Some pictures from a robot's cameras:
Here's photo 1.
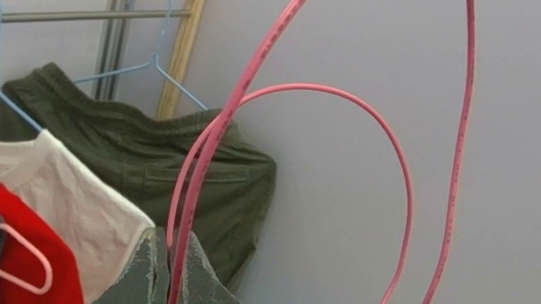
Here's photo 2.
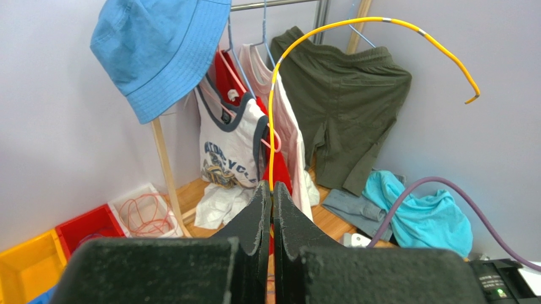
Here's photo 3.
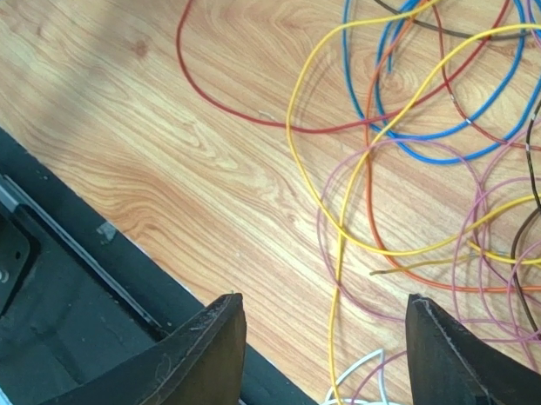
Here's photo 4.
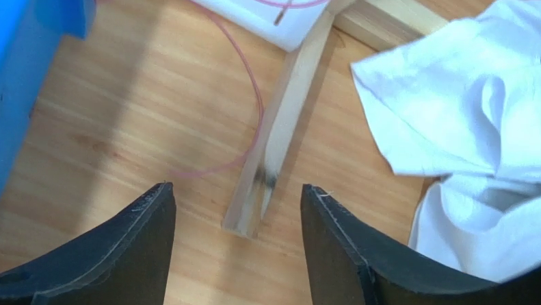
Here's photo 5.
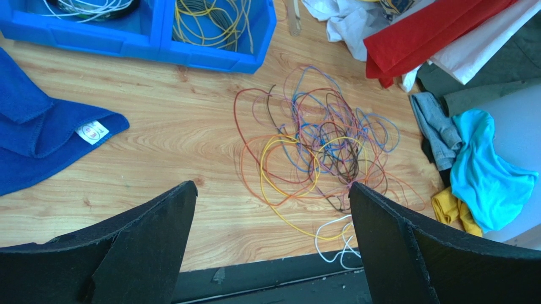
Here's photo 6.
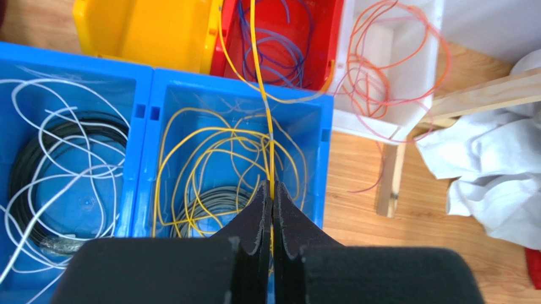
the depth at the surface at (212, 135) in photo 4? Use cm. 22.6cm.
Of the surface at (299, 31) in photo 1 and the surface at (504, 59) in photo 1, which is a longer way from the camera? The surface at (299, 31) in photo 1.
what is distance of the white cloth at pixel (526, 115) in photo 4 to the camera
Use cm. 23.7cm.
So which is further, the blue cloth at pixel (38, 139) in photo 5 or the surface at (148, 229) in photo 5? The blue cloth at pixel (38, 139) in photo 5.
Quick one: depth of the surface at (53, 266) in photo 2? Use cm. 67.0cm.
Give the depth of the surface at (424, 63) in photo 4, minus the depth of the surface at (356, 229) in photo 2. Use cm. -57.4cm.
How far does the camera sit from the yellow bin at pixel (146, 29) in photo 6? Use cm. 31.8cm.
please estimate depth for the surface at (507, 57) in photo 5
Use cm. 69.4cm.
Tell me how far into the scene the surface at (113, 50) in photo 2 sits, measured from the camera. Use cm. 38.7cm.
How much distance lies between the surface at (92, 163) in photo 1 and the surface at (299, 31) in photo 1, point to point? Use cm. 32.8cm.
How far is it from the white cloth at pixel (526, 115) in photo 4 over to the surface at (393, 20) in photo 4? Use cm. 8.5cm.
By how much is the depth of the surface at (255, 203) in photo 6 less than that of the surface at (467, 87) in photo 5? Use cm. 64.2cm.
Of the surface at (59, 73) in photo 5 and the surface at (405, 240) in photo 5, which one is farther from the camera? The surface at (59, 73) in photo 5.
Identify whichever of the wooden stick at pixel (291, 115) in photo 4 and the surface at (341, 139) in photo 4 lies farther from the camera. The surface at (341, 139) in photo 4.
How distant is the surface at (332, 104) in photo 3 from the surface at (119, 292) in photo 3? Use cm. 20.0cm.
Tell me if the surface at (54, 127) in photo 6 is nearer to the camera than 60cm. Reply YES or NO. YES.
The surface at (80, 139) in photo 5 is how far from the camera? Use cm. 31.8cm.
